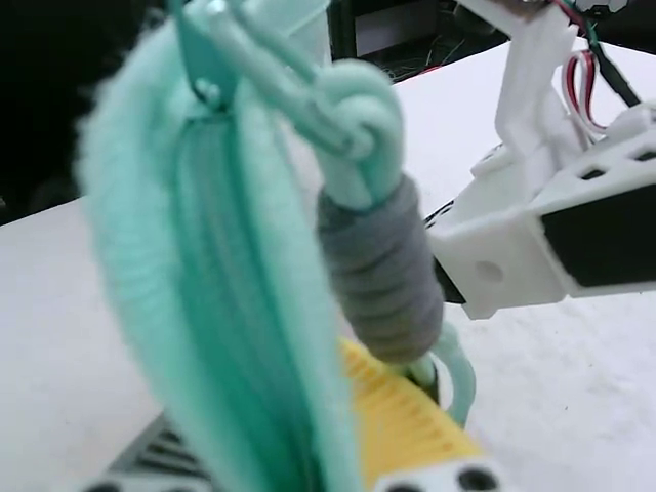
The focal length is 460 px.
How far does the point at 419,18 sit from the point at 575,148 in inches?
99.48

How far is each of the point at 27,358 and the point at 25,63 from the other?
0.366m

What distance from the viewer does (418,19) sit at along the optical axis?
7.795 ft

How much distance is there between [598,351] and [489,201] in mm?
186

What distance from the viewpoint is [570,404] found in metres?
0.252

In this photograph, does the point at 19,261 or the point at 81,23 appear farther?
the point at 81,23

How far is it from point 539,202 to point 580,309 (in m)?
0.212

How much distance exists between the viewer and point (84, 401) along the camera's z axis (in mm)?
286

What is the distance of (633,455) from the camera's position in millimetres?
227

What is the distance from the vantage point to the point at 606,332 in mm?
284

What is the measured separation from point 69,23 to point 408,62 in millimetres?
2172

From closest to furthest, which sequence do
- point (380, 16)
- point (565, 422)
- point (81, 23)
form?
1. point (565, 422)
2. point (81, 23)
3. point (380, 16)

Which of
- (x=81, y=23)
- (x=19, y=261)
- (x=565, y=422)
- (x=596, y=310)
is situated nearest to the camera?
(x=565, y=422)

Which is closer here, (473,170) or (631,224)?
(631,224)

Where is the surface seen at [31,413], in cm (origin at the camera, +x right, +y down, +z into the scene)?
(-18.1, 10.2, 28.3)

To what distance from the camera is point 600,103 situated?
49.5cm

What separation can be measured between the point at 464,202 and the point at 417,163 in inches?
11.77

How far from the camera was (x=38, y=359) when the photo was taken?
1.030ft

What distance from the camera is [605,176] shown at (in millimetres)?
113

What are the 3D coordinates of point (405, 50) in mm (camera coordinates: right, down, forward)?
(410, -1035, 2459)

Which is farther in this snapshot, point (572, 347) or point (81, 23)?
point (81, 23)

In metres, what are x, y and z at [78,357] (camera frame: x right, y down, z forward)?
(-0.167, 0.075, 0.312)

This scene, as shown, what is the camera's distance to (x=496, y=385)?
26.4 cm
